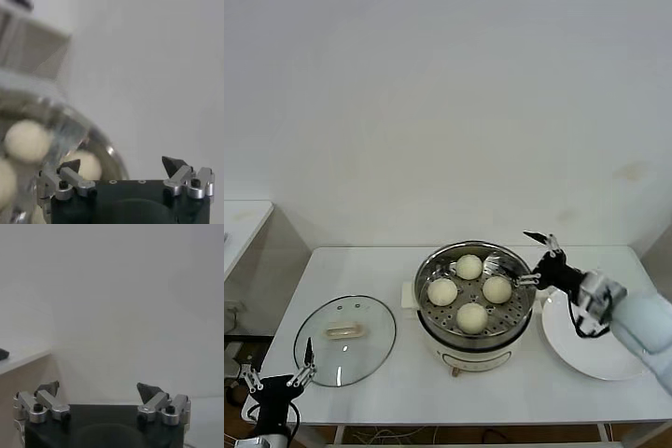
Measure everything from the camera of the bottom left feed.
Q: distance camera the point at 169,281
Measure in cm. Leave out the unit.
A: 66.7
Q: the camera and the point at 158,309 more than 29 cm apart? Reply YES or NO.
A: YES.
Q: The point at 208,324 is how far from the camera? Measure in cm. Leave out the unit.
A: 67.7
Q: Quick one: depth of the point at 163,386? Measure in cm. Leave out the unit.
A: 70.5
